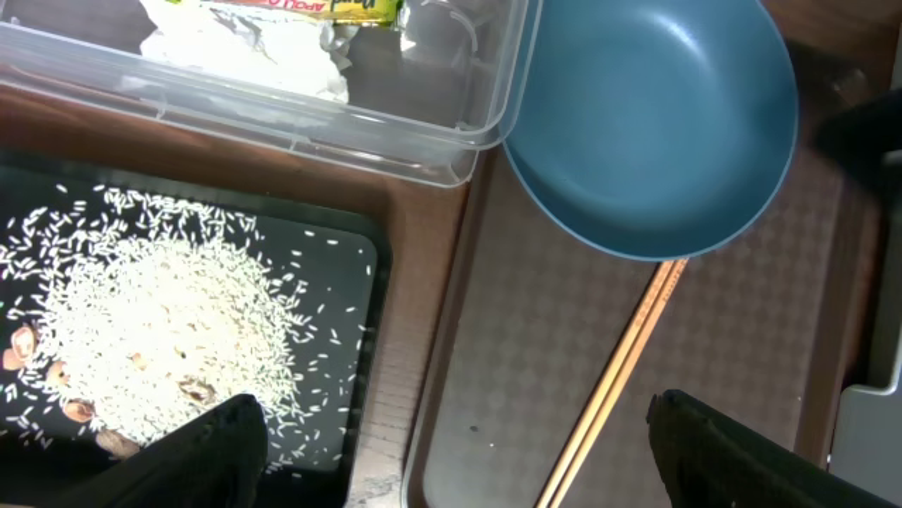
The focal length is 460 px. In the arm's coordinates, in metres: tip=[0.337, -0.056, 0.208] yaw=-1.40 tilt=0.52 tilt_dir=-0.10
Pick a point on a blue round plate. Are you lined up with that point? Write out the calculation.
Blue round plate: pixel (650, 143)
Where the gripper would land: (403, 319)
Error right in the picture ≈ 0.177 m
Error up in the picture ≈ 0.129 m
Picture right, in the arm's axes = (cos(yaw), sin(yaw)) = (cos(-1.40), sin(-1.40)) = (0.170, -0.985)
Picture up, in the arm's axes = (-sin(yaw), cos(yaw)) = (0.985, 0.170)
Move = error right × picture right + error up × picture up = 0.177 × (0.170, -0.985) + 0.129 × (0.985, 0.170) = (0.157, -0.152) m
Target = tip + move = (0.337, -0.056) + (0.157, -0.152) = (0.494, -0.208) m
Length of the move = √(0.157² + (-0.152)²) = 0.219 m
Lined up (within 0.02 m)? 0.219 ≥ 0.02, so no
